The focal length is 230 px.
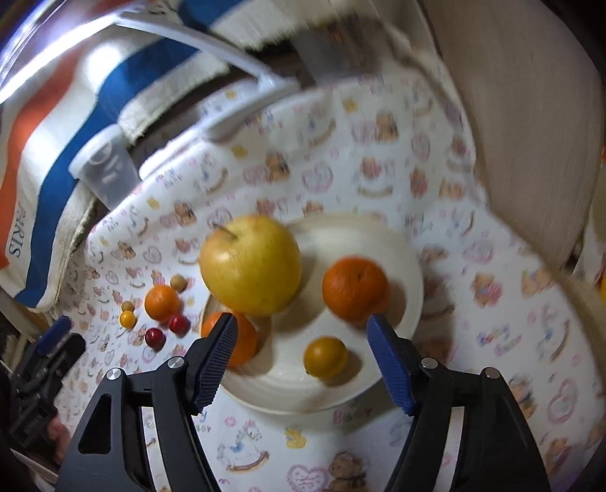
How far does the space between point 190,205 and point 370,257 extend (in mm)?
218

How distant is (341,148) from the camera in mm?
232

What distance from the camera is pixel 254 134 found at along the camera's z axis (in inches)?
8.66

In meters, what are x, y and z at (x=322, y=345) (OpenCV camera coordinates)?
(0.012, 0.057, 0.139)

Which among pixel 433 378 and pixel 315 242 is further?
pixel 315 242

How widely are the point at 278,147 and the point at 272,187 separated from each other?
0.048m

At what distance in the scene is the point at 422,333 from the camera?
15.2 cm

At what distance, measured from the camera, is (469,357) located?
12.3cm

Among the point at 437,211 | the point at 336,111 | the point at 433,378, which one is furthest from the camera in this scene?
the point at 437,211

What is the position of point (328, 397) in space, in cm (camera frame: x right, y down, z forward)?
(1.6, 8.9, 12.5)

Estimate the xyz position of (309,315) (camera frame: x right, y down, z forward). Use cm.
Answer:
(0.5, 5.0, 18.8)

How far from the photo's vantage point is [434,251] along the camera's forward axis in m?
0.210

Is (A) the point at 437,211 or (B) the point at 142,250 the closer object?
(A) the point at 437,211

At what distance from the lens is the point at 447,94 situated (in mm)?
172

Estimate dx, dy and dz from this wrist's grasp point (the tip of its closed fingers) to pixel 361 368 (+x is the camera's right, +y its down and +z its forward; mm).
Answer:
(38, 39, 10)

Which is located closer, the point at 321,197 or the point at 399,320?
the point at 399,320

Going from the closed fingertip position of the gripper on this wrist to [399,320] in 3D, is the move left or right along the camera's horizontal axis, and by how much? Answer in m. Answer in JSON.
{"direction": "right", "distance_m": 0.067}

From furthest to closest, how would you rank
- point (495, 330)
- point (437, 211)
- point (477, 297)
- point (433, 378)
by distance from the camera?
point (437, 211) > point (477, 297) > point (495, 330) > point (433, 378)

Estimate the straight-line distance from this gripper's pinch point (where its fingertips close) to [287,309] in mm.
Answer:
74

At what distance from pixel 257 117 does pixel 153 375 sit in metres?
0.240

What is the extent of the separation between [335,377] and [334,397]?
21 millimetres

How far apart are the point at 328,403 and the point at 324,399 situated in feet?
0.042

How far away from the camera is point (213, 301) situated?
0.218 m

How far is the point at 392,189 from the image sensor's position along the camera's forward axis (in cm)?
23.1

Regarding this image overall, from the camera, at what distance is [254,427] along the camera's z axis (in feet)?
0.449

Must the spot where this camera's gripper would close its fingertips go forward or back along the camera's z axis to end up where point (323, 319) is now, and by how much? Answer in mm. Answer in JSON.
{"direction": "forward", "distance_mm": 51}

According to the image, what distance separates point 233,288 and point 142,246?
0.225m
